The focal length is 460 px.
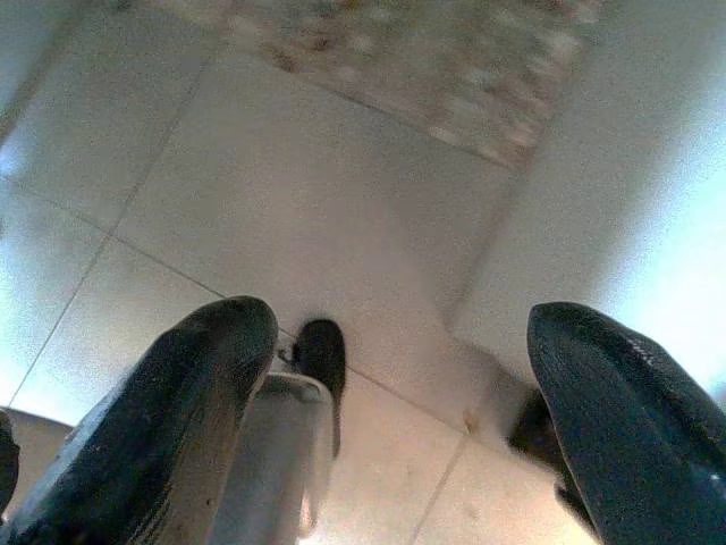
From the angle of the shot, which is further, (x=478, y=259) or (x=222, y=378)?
(x=478, y=259)

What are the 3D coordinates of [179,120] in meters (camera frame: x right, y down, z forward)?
(-0.270, -0.215, 0.667)

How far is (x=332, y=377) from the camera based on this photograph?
0.612 meters

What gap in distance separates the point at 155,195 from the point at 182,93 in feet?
0.514

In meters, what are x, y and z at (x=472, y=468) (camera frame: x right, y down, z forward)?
(0.146, 0.270, 0.615)

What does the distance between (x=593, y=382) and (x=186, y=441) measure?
0.211ft

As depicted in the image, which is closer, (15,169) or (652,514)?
(652,514)

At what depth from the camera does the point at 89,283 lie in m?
0.653

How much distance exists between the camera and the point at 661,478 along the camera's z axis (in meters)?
0.061

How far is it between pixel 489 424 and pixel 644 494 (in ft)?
1.952

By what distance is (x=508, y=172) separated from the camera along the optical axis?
642 mm

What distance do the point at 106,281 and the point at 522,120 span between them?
635mm

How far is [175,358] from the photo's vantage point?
0.068m

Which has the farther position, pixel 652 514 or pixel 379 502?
pixel 379 502

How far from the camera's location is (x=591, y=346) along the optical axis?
7.7 cm

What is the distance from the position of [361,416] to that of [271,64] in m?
0.522

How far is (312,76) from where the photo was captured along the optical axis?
2.185 feet

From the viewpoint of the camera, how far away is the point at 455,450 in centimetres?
61.7

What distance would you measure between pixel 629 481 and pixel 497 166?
618 millimetres

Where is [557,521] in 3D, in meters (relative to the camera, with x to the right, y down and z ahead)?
(0.257, 0.337, 0.605)

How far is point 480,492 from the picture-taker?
0.612 meters
